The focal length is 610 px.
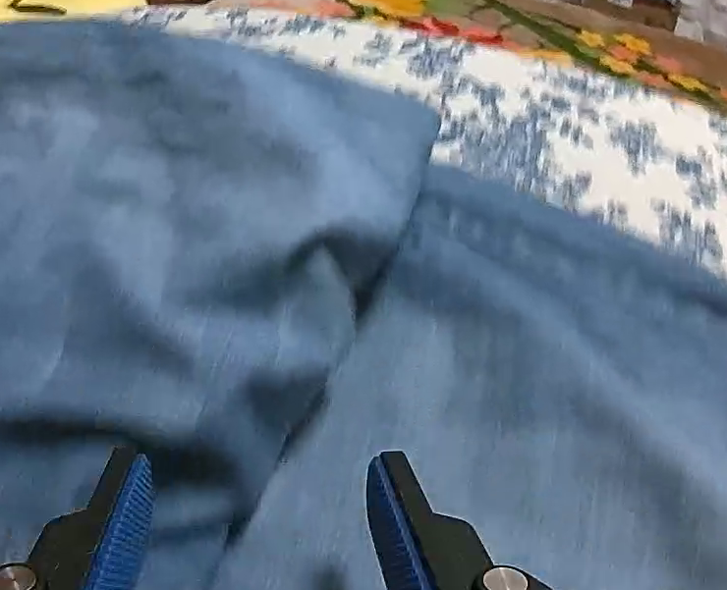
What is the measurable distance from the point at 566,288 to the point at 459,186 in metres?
0.069

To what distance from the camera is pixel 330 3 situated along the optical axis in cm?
119.3

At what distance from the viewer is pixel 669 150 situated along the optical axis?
14.14 inches

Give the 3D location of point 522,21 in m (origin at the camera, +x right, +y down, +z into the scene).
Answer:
(0.365, -0.594, 1.251)

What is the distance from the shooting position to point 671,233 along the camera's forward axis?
30.0 cm

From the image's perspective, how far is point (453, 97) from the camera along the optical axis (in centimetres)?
39.0

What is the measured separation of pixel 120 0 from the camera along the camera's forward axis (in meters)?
0.810

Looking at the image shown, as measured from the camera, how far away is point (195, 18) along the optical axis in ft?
1.638

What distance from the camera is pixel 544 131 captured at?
0.364m

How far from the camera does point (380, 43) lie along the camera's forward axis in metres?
0.454

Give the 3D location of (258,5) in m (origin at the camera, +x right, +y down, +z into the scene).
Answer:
(-0.192, -0.590, 1.161)

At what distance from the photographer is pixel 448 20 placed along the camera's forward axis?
1.203 meters

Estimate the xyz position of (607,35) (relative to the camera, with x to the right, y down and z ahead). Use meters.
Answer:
(0.567, -0.576, 1.249)
